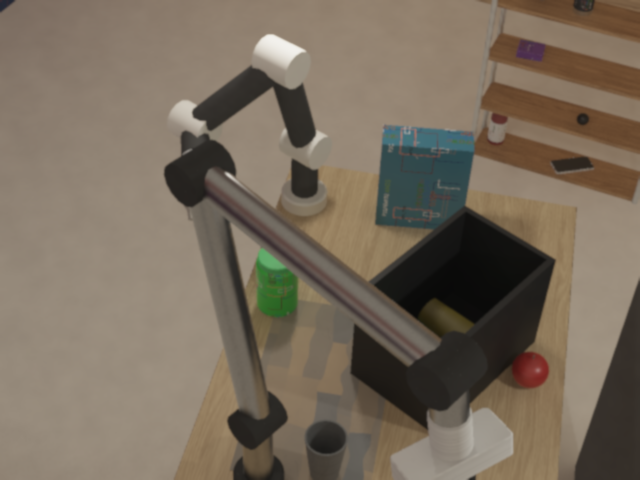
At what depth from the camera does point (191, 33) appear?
438.8 cm

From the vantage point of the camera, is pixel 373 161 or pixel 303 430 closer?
pixel 303 430

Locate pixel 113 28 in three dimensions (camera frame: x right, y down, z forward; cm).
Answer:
(-84.9, -87.0, 439.8)

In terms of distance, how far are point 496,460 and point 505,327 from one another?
0.55 metres

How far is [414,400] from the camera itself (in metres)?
1.85

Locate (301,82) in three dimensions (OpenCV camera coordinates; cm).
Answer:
(-3.4, -29.1, 197.4)

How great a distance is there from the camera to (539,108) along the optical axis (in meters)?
3.73

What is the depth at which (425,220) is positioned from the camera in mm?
2216

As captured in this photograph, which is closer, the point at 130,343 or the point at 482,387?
the point at 482,387

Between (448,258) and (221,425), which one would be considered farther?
(448,258)

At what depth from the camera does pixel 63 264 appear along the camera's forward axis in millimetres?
3423

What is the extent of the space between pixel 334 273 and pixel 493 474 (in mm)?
696

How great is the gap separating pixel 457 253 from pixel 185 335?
140.2 cm

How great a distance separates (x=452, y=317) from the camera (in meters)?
1.88

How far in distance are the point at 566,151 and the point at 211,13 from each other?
1.61 m

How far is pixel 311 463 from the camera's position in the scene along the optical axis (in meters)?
1.75

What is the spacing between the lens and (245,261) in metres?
3.46
